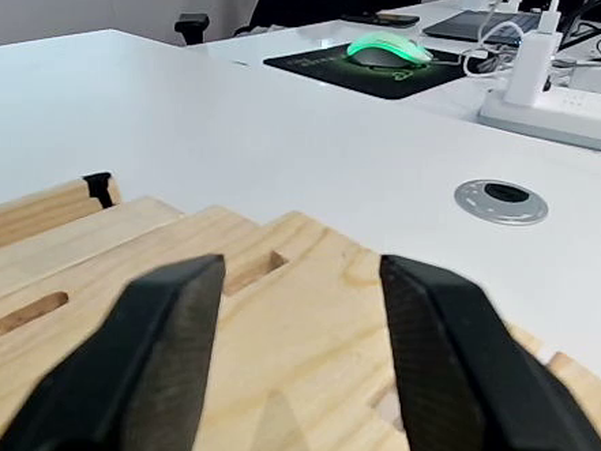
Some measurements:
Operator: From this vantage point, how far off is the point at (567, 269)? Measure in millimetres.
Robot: 233
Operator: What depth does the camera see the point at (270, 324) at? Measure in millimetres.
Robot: 158
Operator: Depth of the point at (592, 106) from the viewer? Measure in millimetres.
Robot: 400
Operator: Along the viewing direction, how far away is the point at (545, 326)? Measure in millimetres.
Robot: 196
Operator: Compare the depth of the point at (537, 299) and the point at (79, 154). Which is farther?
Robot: point at (79, 154)
